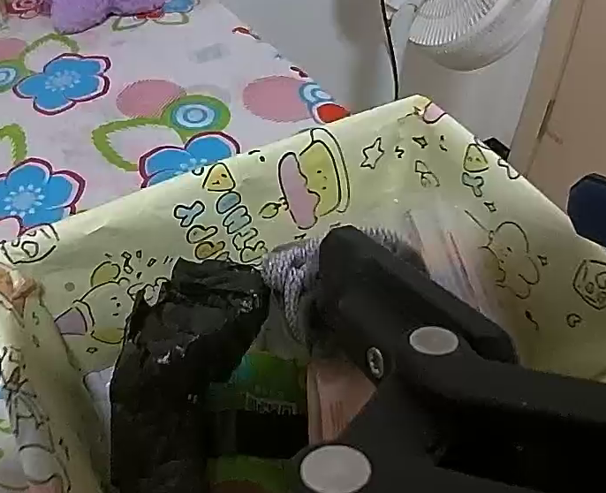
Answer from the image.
Query: Find which of the point at (554, 329) and the point at (87, 205) lies farther from the camera.
Result: point at (87, 205)
Query: Does the point at (302, 219) lie beyond 3.9 inches of the camera?
Result: Yes
Query: how far between the point at (134, 492) and the point at (387, 355)
I need it in inches. Roughly is fine.
Result: 4
Query: Give the range difference of the point at (505, 67) relative to the point at (387, 355). I need it in inches. Roughly is fine.
Result: 43
Query: Depth to the point at (97, 2), please. I need it in inches. Roughly is fine.
Result: 17
Query: quick q: the point at (134, 492) under 10 inches from the cam?
Result: Yes
